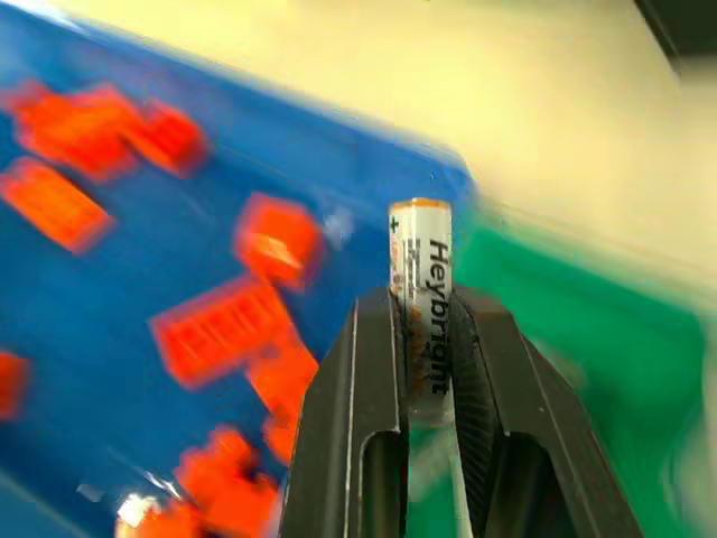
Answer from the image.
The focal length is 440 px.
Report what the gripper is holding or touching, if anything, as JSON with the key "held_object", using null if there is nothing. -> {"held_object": "battery"}
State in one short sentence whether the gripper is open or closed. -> The gripper is closed around an object.
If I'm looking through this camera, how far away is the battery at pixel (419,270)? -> Around 8.8 cm
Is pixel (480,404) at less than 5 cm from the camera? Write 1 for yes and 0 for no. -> 0
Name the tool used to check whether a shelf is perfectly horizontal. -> A spirit level
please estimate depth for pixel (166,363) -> Around 20.3 cm
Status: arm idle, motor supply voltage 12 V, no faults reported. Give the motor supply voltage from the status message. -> 12 V
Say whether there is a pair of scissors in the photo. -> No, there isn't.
